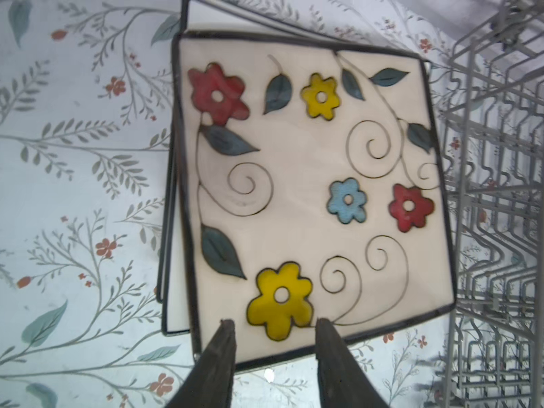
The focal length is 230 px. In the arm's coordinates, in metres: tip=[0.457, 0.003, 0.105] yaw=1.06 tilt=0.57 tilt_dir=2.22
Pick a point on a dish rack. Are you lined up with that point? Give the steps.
Dish rack: at (522, 141)
Going straight down, the gripper lands at: (252, 285)
Offset right in the picture ≈ 0.352 m
Offset up in the picture ≈ 0.131 m
Picture right, in the arm's axes = (cos(yaw), sin(yaw)) = (cos(1.06), sin(1.06)) = (0.489, 0.872)
Picture up, in the arm's axes = (-sin(yaw), cos(yaw)) = (-0.872, 0.489)
Move = offset right × picture right + offset up × picture up = 0.352 × (0.489, 0.872) + 0.131 × (-0.872, 0.489) = (0.058, 0.371) m
Target = tip + move = (0.457, 0.003) + (0.058, 0.371) = (0.515, 0.374) m
Length of the move = √(0.058² + 0.371²) = 0.376 m
Lined up (within 0.02 m)? 0.376 ≥ 0.02, so no
